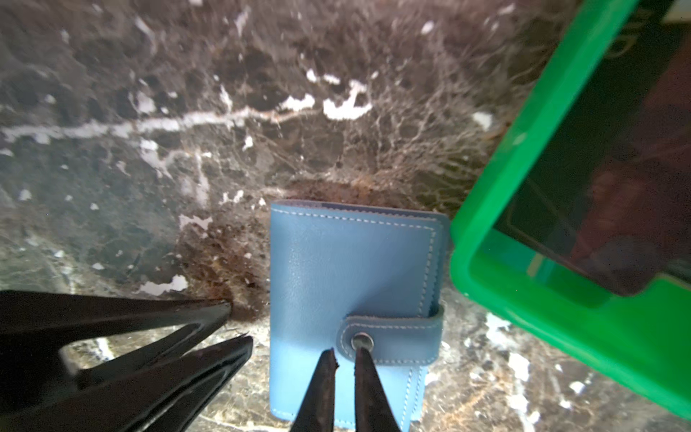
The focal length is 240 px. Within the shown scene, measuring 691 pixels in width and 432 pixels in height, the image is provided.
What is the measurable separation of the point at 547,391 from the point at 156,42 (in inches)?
9.70

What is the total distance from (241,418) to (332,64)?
193mm

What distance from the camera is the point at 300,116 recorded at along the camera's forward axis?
0.110 m

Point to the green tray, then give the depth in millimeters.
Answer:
(504, 175), 67 millimeters

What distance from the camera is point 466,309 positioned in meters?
0.118

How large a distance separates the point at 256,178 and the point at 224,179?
1.7 cm

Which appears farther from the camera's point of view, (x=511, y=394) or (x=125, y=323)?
(x=511, y=394)

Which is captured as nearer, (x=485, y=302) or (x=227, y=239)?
(x=485, y=302)

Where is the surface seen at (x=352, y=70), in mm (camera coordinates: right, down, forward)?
(4, -61, 103)

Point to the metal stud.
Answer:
(362,342)

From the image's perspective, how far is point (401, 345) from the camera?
0.340 feet

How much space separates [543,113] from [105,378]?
191 millimetres

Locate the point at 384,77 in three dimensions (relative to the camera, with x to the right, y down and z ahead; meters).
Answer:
(0.017, -0.058, 0.102)

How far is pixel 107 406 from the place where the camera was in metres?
0.070

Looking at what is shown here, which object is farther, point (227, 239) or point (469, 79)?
point (227, 239)

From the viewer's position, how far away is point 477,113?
100 mm

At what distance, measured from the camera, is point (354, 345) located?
104mm

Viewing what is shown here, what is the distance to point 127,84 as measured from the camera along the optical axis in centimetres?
11.8

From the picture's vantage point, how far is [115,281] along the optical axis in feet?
0.470
